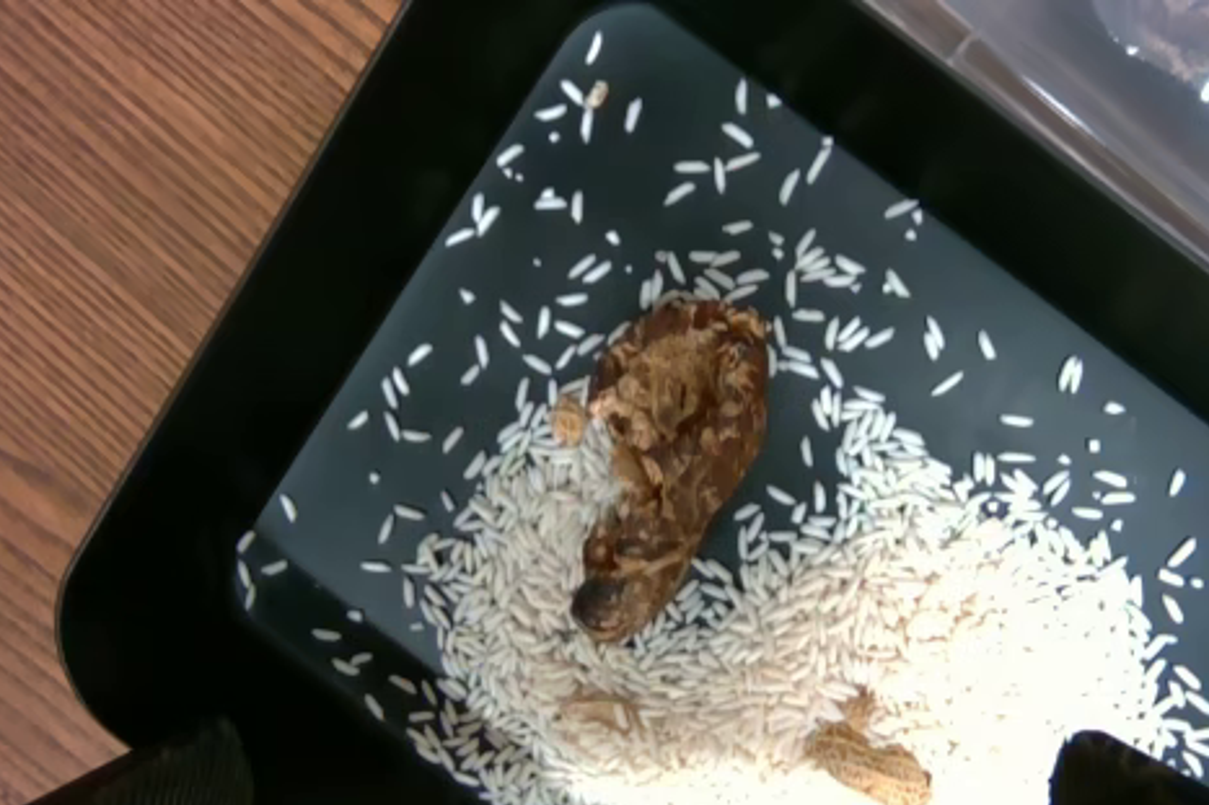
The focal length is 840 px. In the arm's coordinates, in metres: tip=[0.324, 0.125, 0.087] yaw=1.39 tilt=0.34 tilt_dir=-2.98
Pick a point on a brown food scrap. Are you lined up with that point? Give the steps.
Brown food scrap: pixel (682, 374)
Where the gripper would land: (695, 571)
Gap right in the image ≈ -0.002 m
Gap up in the image ≈ 0.043 m
Image right, in the arm's axes = (cos(yaw), sin(yaw)) = (cos(1.39), sin(1.39)) = (0.180, 0.984)
Image up, in the arm's axes = (-sin(yaw), cos(yaw)) = (-0.984, 0.180)
Move = gap right × image right + gap up × image up = -0.002 × (0.180, 0.984) + 0.043 × (-0.984, 0.180) = (-0.043, 0.006) m
Goal = tip + move = (0.324, 0.125) + (-0.043, 0.006) = (0.281, 0.131) m
Length of the move = √((-0.043)² + 0.006²) = 0.043 m
Lined up (within 0.02 m)? 0.043 ≥ 0.02, so no
